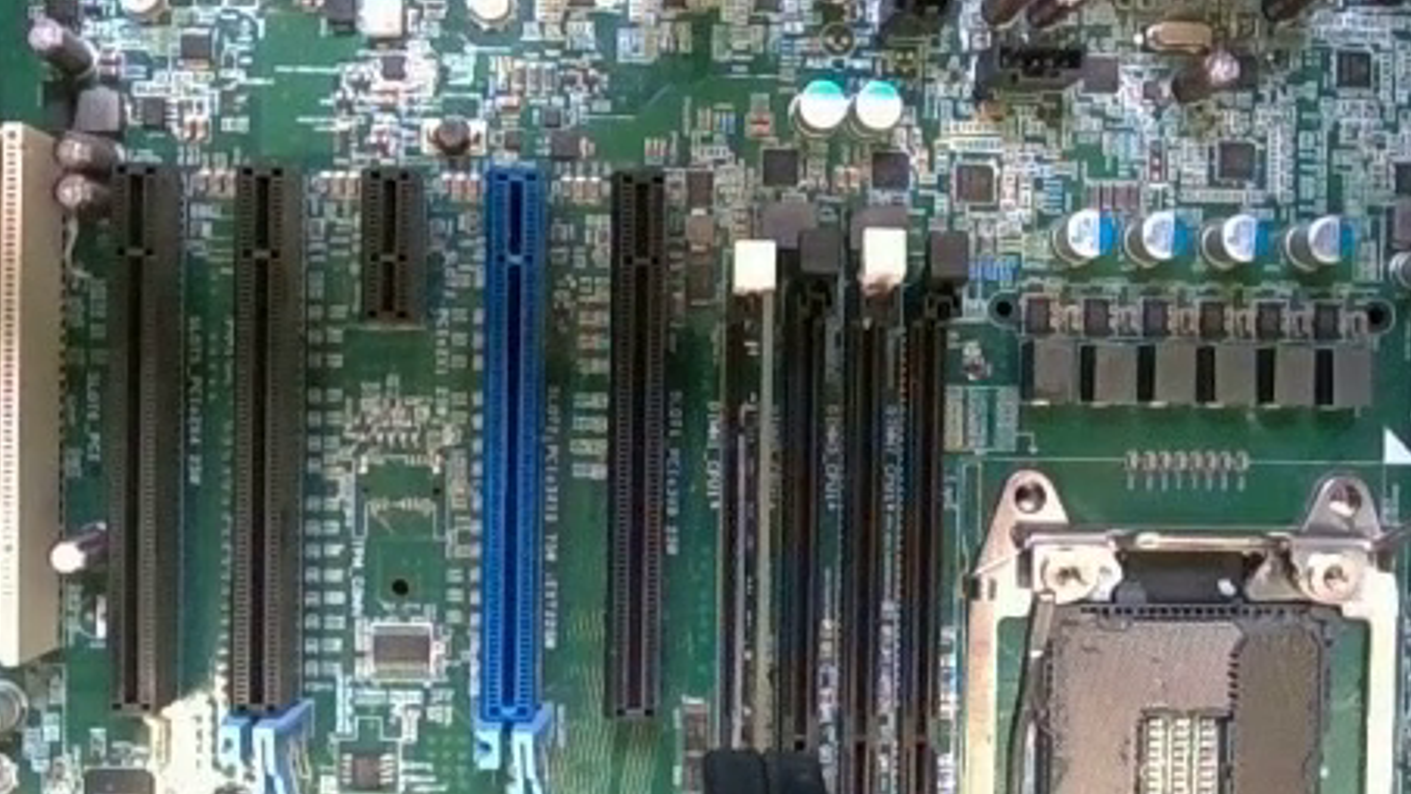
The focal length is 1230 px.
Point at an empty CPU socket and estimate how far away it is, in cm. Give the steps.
Pixel: (1191, 720)
Edges: (1001, 705), (1381, 714)
Size in the image = sqrt((1381 - 1001)^2 + (714 - 705)^2) = 380 px
Real size: about 6.8 cm
Depth = focal length * real size / size in the image = 1230 * 6.8 / 380 = 22.0 cm
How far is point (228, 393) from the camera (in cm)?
20.6
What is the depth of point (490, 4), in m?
0.206
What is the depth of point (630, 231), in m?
0.203
